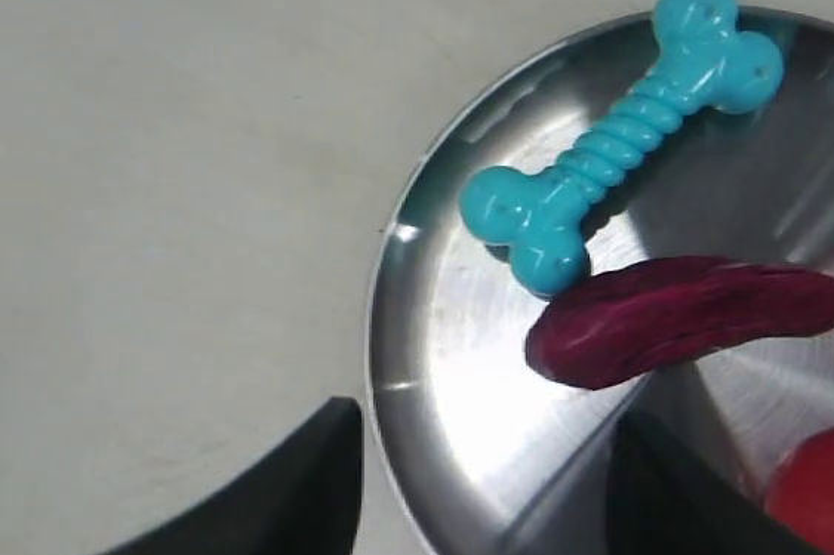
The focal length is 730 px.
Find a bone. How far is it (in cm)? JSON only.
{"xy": [622, 133], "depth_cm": 28.3}
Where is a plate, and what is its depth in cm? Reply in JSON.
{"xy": [474, 395], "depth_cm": 30.5}
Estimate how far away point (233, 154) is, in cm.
35.6
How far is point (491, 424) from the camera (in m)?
0.302
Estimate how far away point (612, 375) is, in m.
0.276
